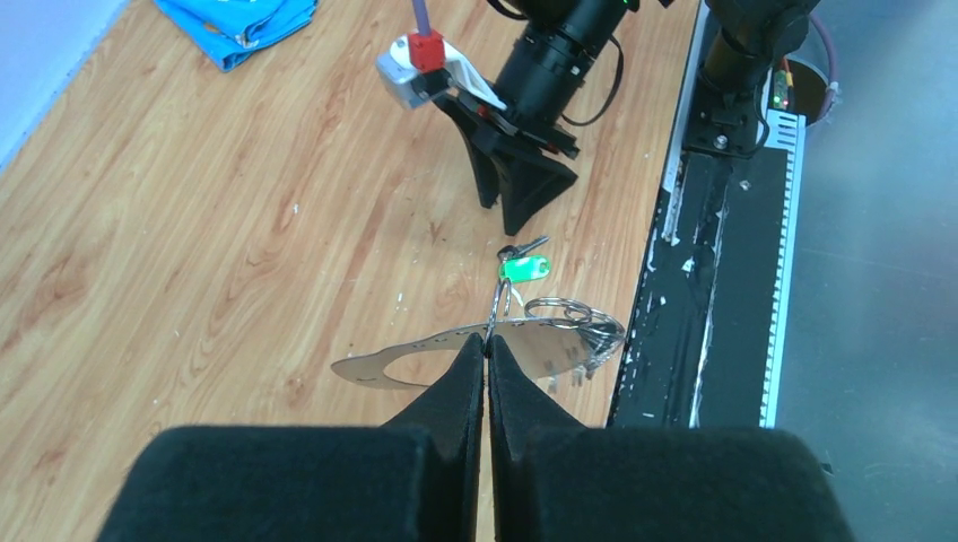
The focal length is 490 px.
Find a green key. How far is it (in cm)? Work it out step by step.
Pixel: (523, 270)
Endpoints: (499, 273), (549, 265)
Size in the image = √((549 - 499)² + (273 - 265)²) = 51 px
Physical size ≈ 4.9 cm
Depth = focal length × physical size / size in the image = 490 × 4.9 / 51 = 47.1 cm
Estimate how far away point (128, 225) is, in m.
0.513
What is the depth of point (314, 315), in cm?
46.5
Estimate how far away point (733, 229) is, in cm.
46.8
